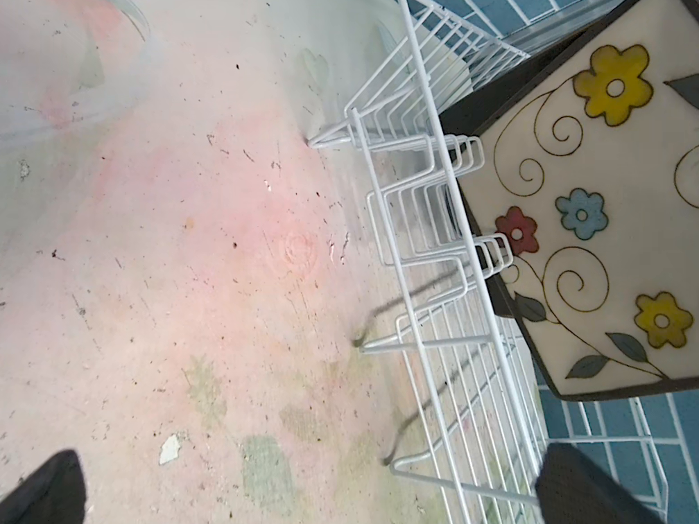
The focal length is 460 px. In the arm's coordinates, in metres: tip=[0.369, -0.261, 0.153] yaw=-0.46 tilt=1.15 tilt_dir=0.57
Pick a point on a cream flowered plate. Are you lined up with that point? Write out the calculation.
Cream flowered plate: at (635, 204)
Spot straight below the gripper: (22, 454)
Error right in the picture ~ 0.299 m
Error up in the picture ~ 0.138 m
Picture right, in the arm's axes = (cos(yaw), sin(yaw)) = (cos(-0.46), sin(-0.46)) = (0.896, -0.444)
Picture up, in the arm's axes = (-sin(yaw), cos(yaw)) = (0.444, 0.896)
Move = error right * picture right + error up * picture up = 0.299 * (0.896, -0.444) + 0.138 * (0.444, 0.896) = (0.329, -0.009) m
Target = tip + move = (0.369, -0.261) + (0.329, -0.009) = (0.698, -0.270) m
Length of the move = sqrt(0.329**2 + (-0.009)**2) = 0.329 m
Lined up (within 0.02 m)? 0.329 >= 0.02, so no
